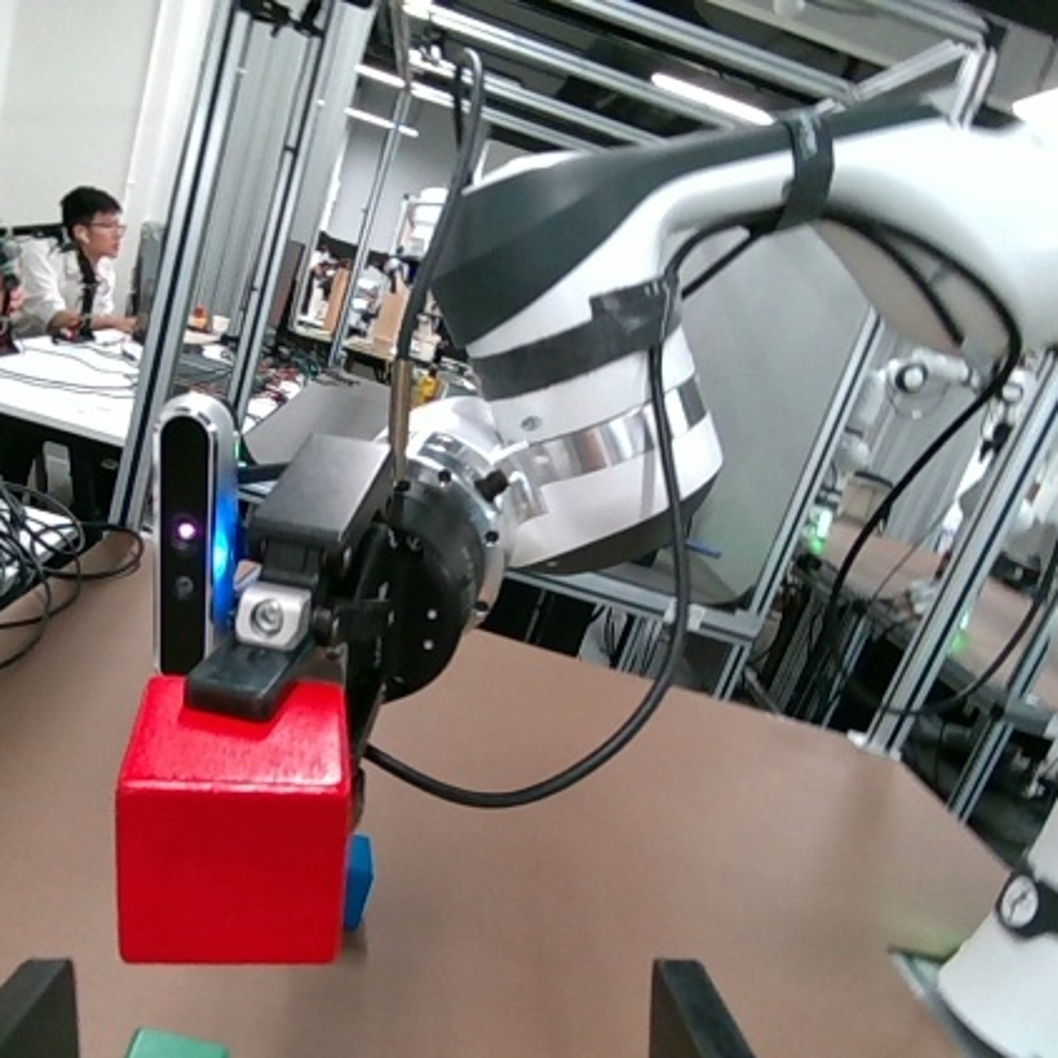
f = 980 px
Q1. Is the breadth of the red block smaller than 5.7 cm? Return a boolean.
A1. false

